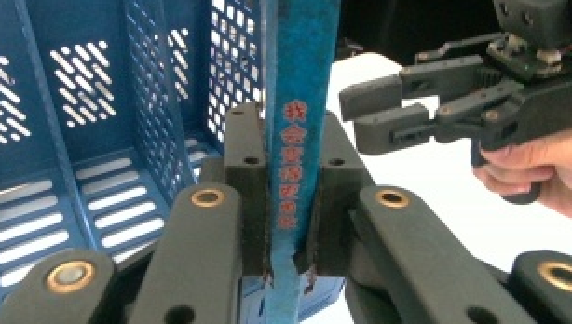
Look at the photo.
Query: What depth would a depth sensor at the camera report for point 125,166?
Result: It's about 42.7 cm away.
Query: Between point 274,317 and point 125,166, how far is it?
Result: Best guess: 35.4 cm.
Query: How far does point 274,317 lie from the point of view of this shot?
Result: About 11.9 cm from the camera.
